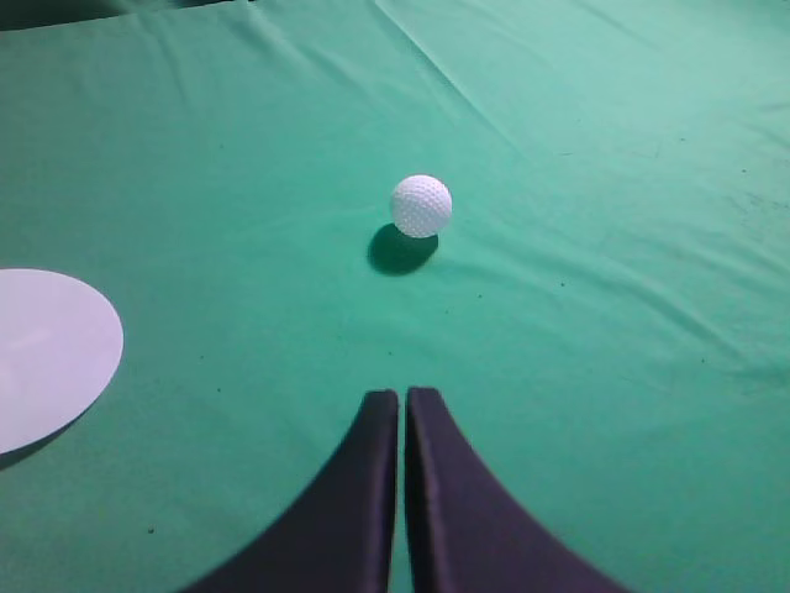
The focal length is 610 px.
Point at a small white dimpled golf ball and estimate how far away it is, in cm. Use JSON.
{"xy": [421, 197], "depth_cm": 36.8}
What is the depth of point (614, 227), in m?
0.413
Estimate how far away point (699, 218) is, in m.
0.424
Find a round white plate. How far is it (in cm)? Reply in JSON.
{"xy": [62, 332], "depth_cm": 32.6}
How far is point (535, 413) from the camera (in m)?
0.311
